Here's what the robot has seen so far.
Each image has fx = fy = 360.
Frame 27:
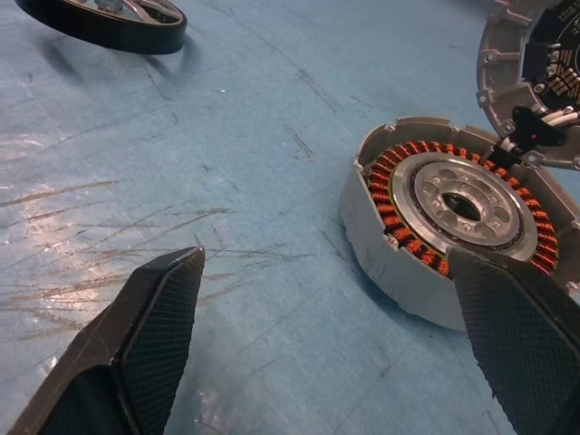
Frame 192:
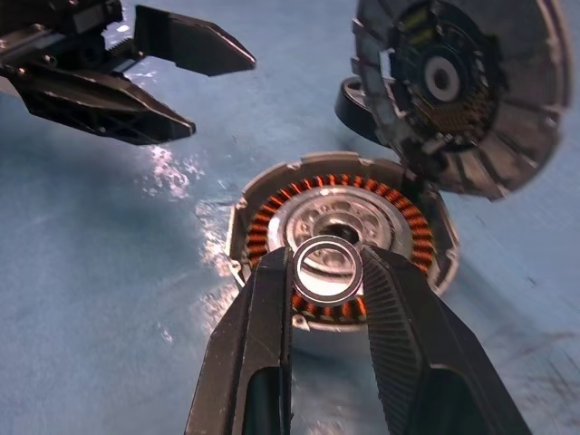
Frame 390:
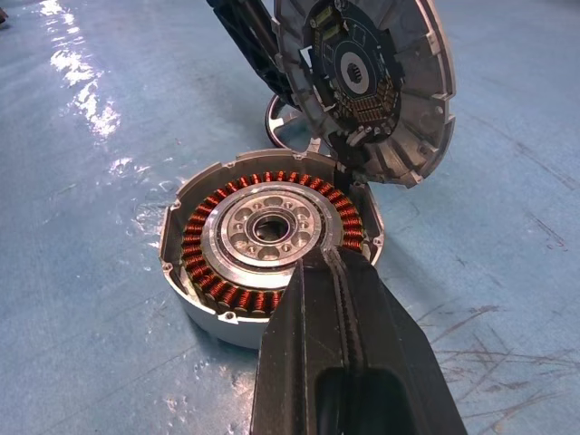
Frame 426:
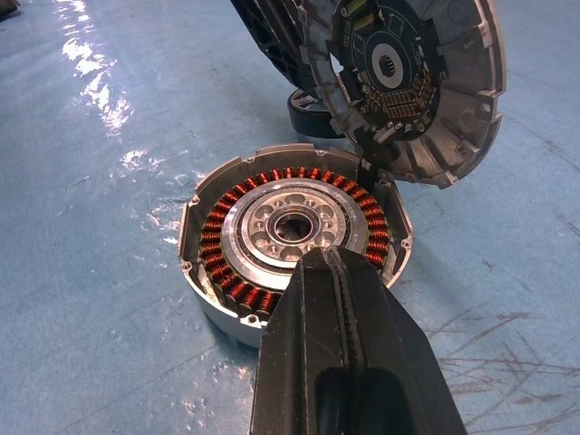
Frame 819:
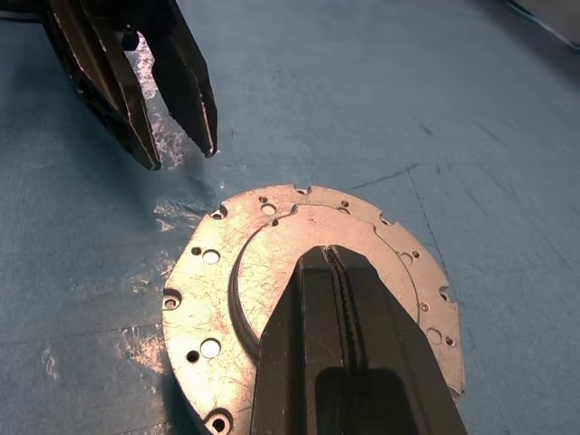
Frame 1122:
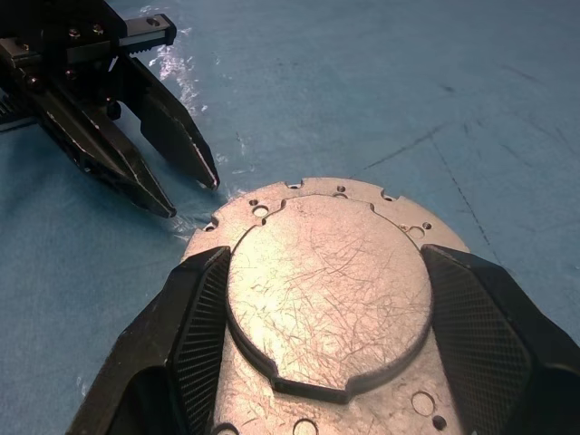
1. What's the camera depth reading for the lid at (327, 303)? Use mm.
93 millimetres
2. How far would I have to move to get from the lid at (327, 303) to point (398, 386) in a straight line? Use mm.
25 millimetres
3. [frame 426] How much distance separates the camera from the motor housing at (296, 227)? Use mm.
159 millimetres
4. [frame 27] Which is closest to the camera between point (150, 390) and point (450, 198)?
point (150, 390)
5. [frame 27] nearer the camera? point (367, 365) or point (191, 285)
point (191, 285)
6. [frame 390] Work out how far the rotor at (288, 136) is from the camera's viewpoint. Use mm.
246 millimetres
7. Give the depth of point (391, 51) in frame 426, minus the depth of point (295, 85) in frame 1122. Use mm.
-114 millimetres
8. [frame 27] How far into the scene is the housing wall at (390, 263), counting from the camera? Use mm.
126 millimetres
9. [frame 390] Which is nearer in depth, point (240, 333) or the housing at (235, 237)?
point (240, 333)
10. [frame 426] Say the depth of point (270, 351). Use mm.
66 millimetres
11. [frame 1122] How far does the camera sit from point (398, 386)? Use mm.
85 millimetres
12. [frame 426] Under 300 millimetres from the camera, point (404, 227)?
yes
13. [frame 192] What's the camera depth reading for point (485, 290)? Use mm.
161 millimetres
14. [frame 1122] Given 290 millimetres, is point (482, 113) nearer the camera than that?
yes
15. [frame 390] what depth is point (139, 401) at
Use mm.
139 millimetres
